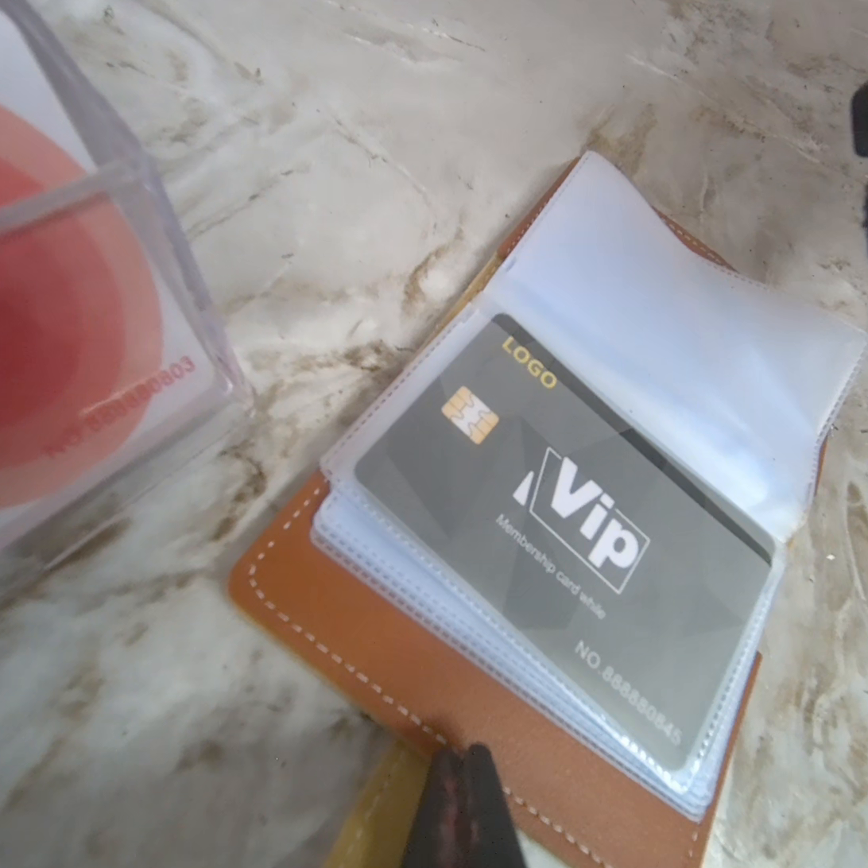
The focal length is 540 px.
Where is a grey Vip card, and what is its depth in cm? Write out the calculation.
Location: (621, 567)
Opposite edges: (426, 388), (729, 663)
Apparent span = √((729 − 426)² + (663 − 388)²) = 409 px
Physical span ≈ 8.5 cm
Depth = focal length × physical span ÷ apparent span = 540 × 8.5 ÷ 409 = 11.2 cm
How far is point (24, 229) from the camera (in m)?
0.07
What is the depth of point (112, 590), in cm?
9.6
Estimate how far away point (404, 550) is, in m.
0.10
